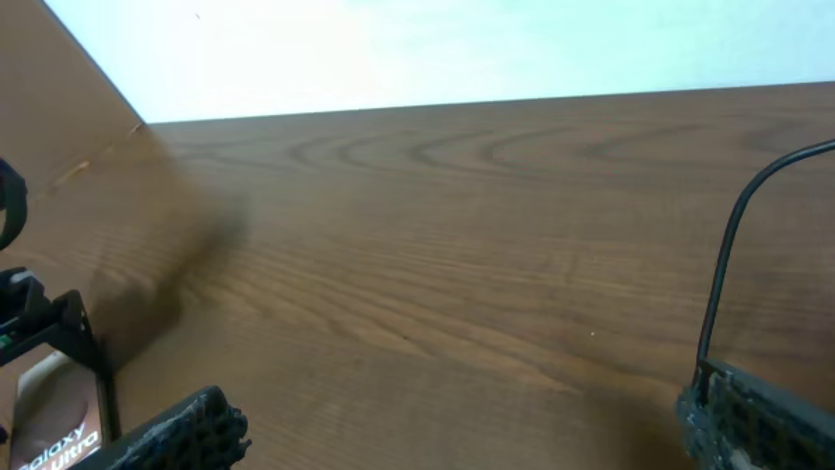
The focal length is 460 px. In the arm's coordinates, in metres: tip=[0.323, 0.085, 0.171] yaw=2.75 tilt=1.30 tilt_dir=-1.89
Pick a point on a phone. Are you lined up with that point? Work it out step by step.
Phone: pixel (60, 415)
Spot straight below the gripper: below the picture
Offset right in the picture: about -0.361 m
Offset up in the picture: about 0.133 m
Picture right, in the arm's axes = (cos(yaw), sin(yaw)) = (cos(2.75), sin(2.75)) = (-0.924, 0.382)
Picture up, in the arm's axes = (-sin(yaw), cos(yaw)) = (-0.382, -0.924)
Move = offset right * picture right + offset up * picture up = -0.361 * (-0.924, 0.382) + 0.133 * (-0.382, -0.924) = (0.283, -0.261) m
New position = tip + move = (0.323, 0.085) + (0.283, -0.261) = (0.606, -0.176) m
Length of the move = sqrt(0.283^2 + (-0.261)^2) = 0.385 m
Lined up (within 0.02 m)? 0.385 >= 0.02, so no
